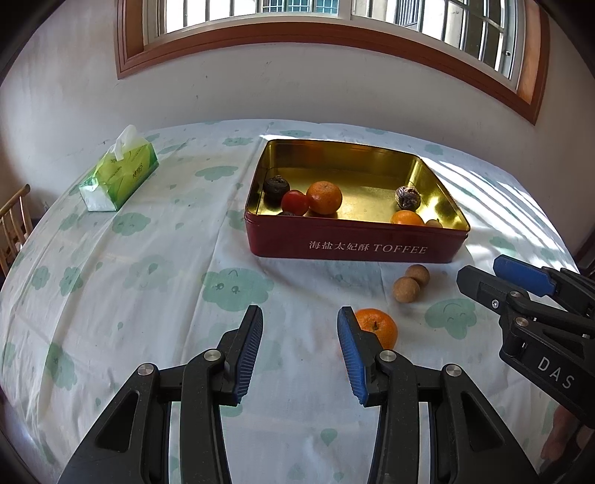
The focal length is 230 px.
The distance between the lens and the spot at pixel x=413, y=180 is 32.5 centimeters.
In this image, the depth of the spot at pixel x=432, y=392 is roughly 6.0 centimeters.
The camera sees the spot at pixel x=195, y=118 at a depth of 60.3 centimeters.
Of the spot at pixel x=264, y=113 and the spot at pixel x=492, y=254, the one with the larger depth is the spot at pixel x=264, y=113.
